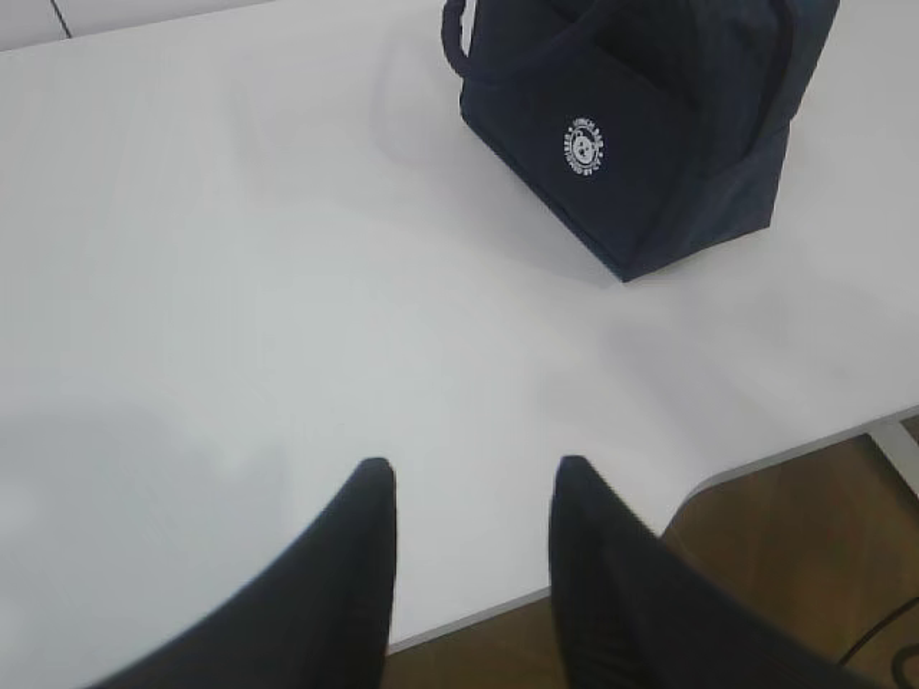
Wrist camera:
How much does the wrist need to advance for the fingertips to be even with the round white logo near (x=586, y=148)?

339 millimeters more.

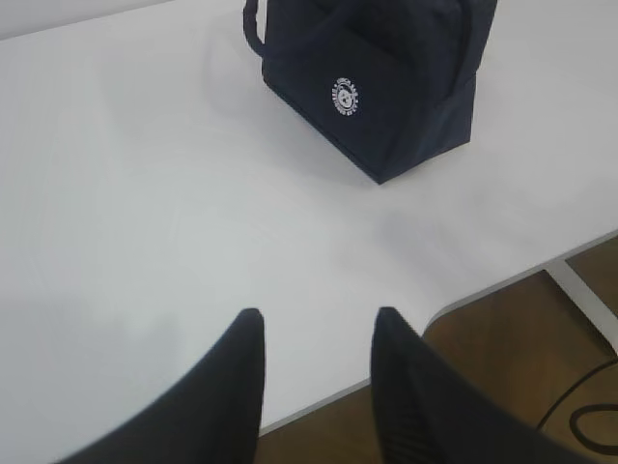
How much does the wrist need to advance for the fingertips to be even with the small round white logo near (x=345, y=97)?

350 millimeters more.

